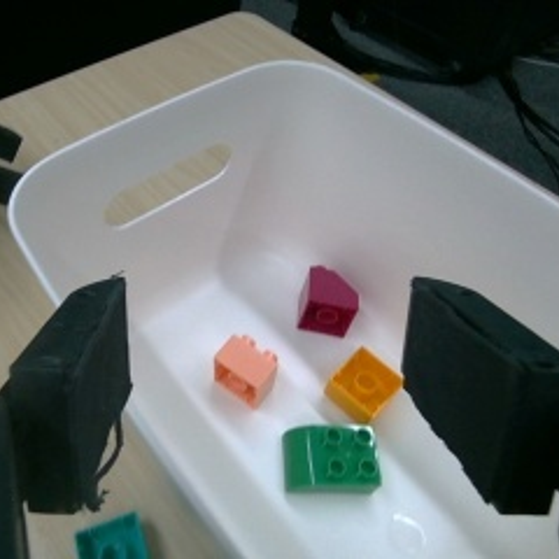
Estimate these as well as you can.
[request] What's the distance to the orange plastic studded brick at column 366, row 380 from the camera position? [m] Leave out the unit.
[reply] 0.291
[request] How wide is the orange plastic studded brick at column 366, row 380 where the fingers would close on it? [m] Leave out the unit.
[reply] 0.032
